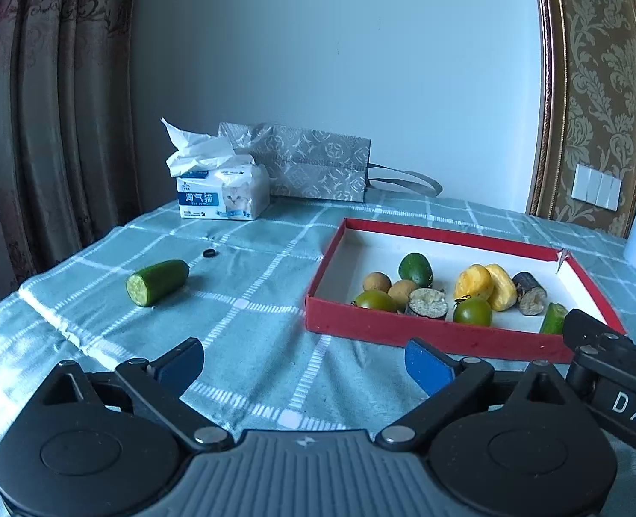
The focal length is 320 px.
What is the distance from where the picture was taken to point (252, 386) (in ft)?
0.66

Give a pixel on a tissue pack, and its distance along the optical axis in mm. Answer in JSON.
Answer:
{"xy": [223, 193], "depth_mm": 458}

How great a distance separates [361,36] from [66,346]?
873mm

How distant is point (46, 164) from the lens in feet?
1.75

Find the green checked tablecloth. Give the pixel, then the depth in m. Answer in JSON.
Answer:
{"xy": [240, 322], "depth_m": 0.267}

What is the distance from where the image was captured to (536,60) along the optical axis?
0.54 meters

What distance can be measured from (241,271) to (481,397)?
0.29 metres

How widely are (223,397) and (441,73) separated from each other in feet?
2.72

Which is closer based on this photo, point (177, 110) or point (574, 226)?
point (574, 226)

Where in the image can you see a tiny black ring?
(209, 252)

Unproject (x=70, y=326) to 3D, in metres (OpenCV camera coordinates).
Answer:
(-0.233, 0.064, 0.230)

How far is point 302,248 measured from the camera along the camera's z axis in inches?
15.60

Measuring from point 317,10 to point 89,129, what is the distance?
0.72 metres

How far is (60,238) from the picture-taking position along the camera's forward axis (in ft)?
2.03

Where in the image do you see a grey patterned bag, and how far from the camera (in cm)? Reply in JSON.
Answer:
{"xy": [317, 168], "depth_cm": 56.0}

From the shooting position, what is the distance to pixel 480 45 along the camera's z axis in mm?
602

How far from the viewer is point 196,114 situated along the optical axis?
0.88m

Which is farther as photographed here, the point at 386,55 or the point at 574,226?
the point at 386,55

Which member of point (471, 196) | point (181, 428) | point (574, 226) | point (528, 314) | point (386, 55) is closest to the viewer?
point (181, 428)

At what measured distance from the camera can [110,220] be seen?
841 mm

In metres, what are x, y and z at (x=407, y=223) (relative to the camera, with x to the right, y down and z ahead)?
(0.143, -0.057, 0.496)
